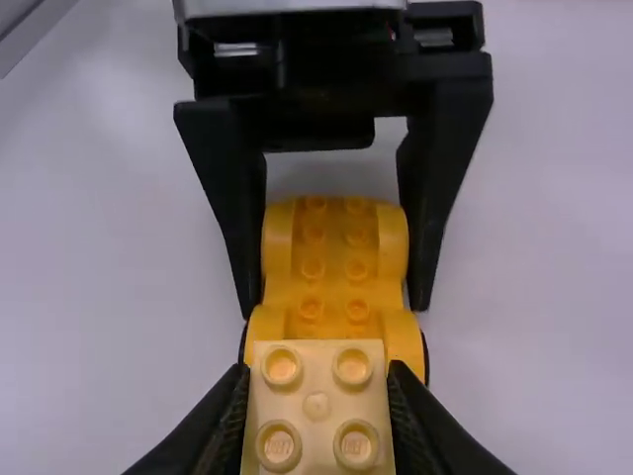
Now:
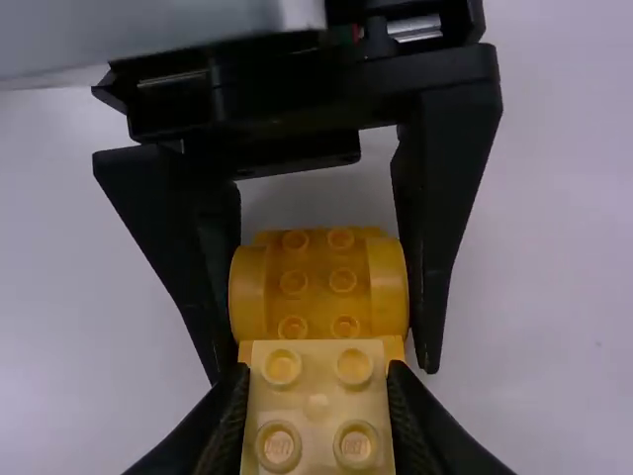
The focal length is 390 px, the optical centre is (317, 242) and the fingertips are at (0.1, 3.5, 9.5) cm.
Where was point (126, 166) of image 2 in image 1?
[202, 115]
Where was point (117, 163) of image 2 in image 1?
[195, 112]
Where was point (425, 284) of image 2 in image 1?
[425, 232]
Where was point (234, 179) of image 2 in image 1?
[266, 152]
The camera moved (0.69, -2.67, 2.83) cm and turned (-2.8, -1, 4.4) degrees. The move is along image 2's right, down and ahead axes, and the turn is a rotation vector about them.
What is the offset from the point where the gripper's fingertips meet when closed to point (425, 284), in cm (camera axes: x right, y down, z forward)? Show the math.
Same point in image 1: (425, 232)
Lens distortion: small
Without the rotation = (425, 232) rotated by (2.8, 1, -4.4) degrees = (431, 204)
Parallax in y = 204 − 284 = -80 px
Pixels from centre = 204 − 242 = -38 px
Depth = (focal length × move down − pixels from centre × move ahead) ÷ parallax = (390 × (-2.67) − (-38) × 2.83) ÷ (-80) = (-1041.3 − (-107.54)) ÷ (-80) = -933.76 ÷ (-80) = 11.7 cm
Right of the camera = (x − centre x) × depth ÷ focal length = (425 − 317) × 11.7 ÷ 390 = 3.2 cm
Down from the camera = (y − centre y) × depth ÷ focal length = (284 − 242) × 11.7 ÷ 390 = 1.3 cm
From the fingertips = (right, down, depth) − fingertips = (3.2, 1.3, 11.7) − (0.1, 3.5, 9.5) = (3.1, -2.2, 2.2) cm
Between the fingers? no
